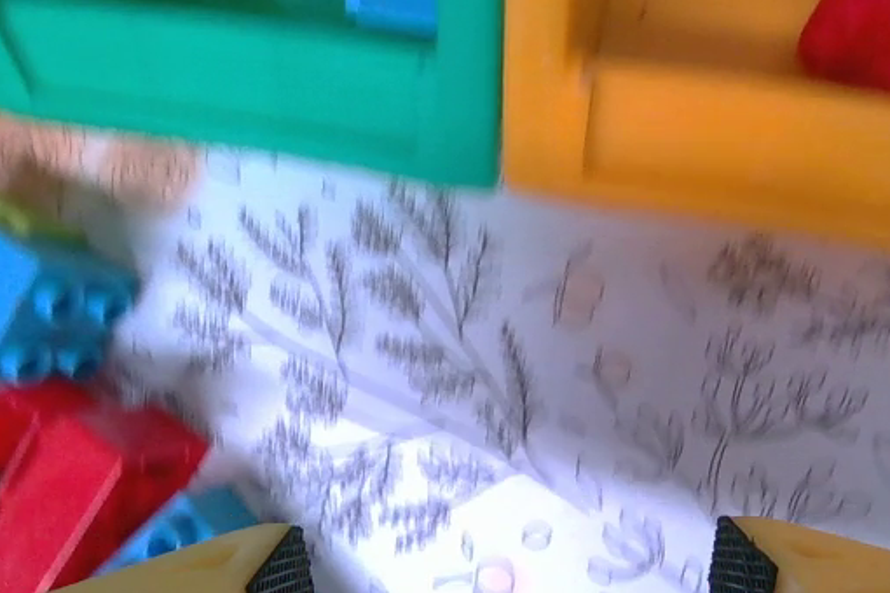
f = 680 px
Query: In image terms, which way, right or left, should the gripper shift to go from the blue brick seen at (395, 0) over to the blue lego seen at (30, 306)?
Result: left
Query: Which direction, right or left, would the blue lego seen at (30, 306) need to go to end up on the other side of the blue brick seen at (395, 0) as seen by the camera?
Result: right
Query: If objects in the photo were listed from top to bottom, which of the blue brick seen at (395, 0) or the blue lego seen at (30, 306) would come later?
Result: the blue lego
